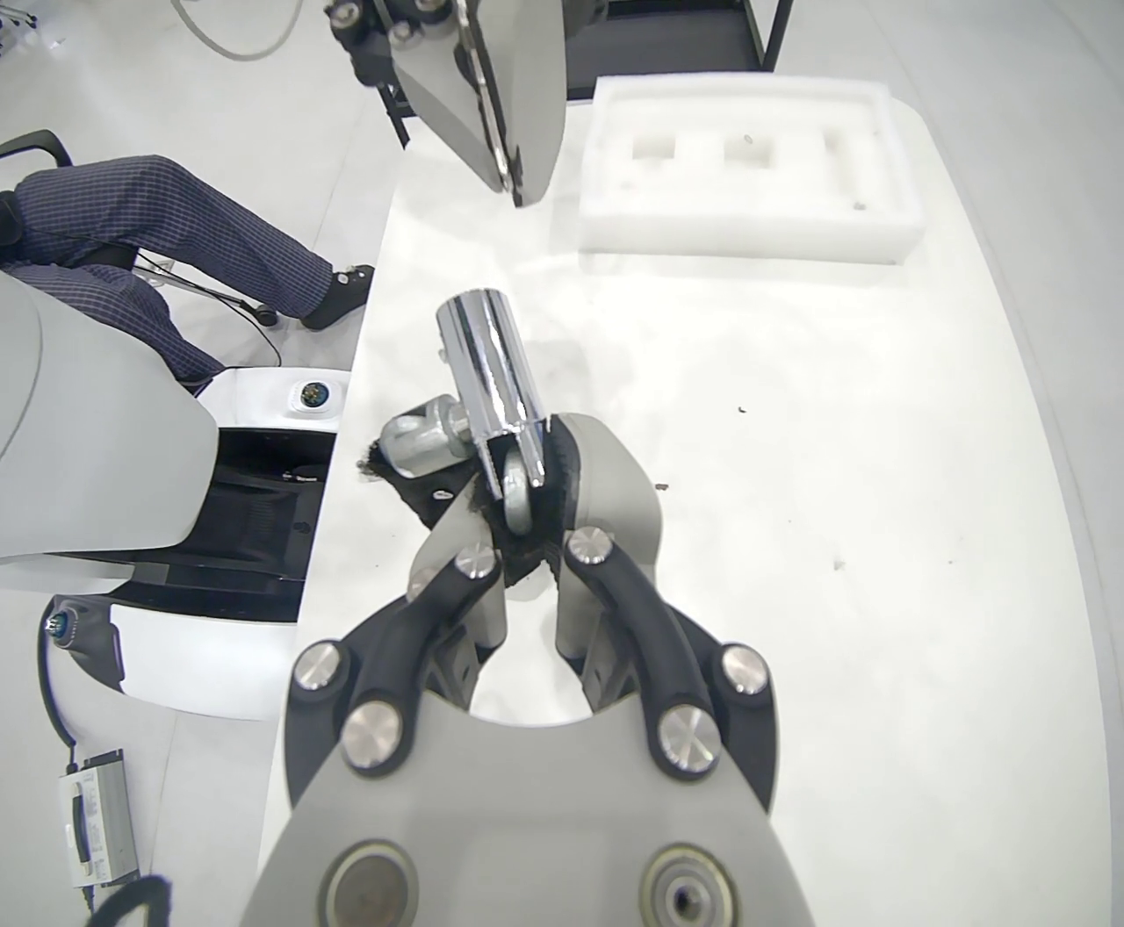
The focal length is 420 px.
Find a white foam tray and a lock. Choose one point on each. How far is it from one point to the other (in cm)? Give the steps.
White foam tray: at (747, 168), depth ≈ 37.8 cm
Lock: at (486, 363), depth ≈ 10.1 cm
Gap in the image plane ≈ 32.2 cm
Depth gap = 37.8 − 10.1 = 27.7 cm
Straight-line distance = √(gap in the image plane² + depth gap²) = √(32.2² + 27.7²) = 42.5 cm
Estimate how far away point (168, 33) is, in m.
2.130
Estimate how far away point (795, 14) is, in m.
1.417
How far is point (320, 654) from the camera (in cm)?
7.2
